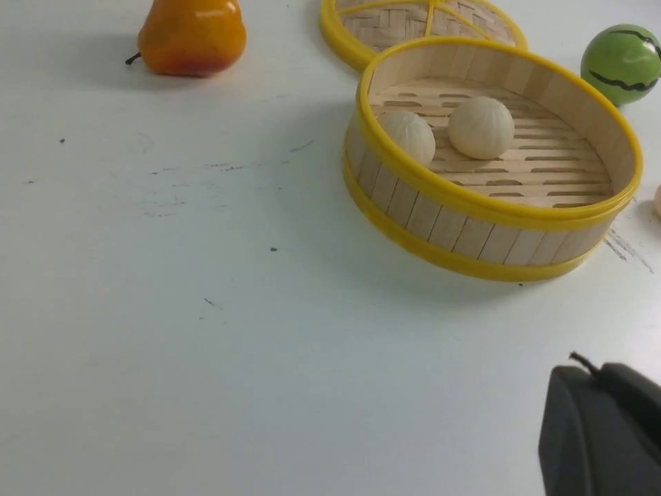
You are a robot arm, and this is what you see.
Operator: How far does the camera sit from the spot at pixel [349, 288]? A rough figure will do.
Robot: 41 centimetres
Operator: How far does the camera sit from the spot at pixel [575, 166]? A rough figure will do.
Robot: 51 centimetres
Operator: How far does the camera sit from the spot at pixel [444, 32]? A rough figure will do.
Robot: 62 centimetres
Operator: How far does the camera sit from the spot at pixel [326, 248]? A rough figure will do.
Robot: 44 centimetres
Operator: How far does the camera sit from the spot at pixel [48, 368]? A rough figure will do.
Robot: 34 centimetres
